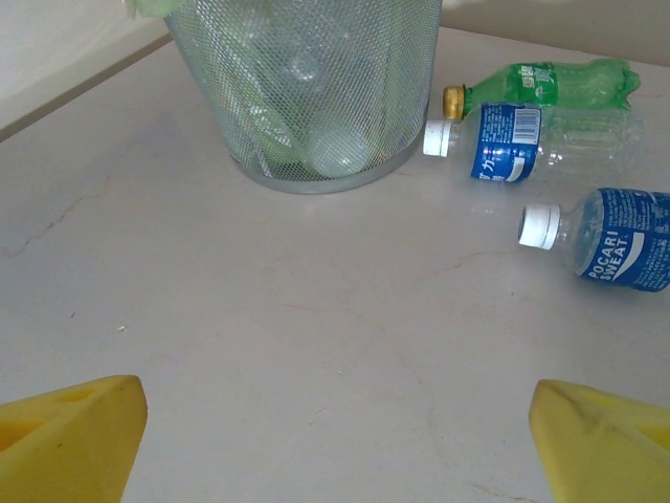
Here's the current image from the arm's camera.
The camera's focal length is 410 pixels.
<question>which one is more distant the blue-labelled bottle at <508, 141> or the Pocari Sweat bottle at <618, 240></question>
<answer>The blue-labelled bottle is the more distant one.</answer>
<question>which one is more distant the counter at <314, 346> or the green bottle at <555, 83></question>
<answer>The green bottle is the more distant one.</answer>
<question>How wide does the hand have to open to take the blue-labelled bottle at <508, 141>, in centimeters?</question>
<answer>5.3cm</answer>
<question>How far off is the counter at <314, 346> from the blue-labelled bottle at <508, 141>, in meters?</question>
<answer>Approximately 0.214m.</answer>
